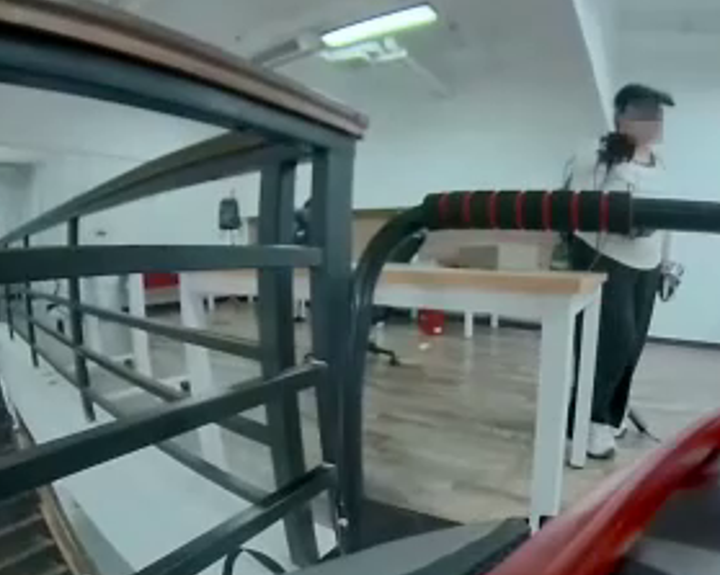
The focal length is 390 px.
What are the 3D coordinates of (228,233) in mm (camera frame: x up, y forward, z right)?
(829, 6429, -2039)

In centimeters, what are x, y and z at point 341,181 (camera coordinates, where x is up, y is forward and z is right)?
(16.9, 65.3, -3.3)

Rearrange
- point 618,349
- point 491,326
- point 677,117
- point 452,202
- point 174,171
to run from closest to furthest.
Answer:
point 452,202, point 174,171, point 618,349, point 677,117, point 491,326

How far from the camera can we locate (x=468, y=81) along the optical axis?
14.434 feet

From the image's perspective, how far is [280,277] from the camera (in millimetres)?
746

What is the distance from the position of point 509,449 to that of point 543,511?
2.983 feet

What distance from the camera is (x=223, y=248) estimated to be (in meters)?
0.508

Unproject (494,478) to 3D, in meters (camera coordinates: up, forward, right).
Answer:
(-0.706, 1.278, 0.449)

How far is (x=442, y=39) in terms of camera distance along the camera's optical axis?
403.8 centimetres

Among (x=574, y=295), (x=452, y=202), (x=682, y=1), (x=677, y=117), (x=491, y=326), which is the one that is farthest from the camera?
(x=491, y=326)

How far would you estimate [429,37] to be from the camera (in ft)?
13.314

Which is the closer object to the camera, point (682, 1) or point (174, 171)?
point (174, 171)

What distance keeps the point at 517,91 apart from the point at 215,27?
3.648 metres

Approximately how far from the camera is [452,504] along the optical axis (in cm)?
116.4

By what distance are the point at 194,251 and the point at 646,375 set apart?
2.923 meters

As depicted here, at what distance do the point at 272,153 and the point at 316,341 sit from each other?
34.1 cm

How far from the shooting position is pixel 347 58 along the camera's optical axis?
400.1 cm

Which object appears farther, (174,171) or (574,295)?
(174,171)

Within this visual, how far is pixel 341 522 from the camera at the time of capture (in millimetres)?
397

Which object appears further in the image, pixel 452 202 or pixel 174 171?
pixel 174 171

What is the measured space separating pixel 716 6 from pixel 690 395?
3.618 meters

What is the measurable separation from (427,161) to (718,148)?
334.9 cm

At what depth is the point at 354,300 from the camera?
41.2 centimetres
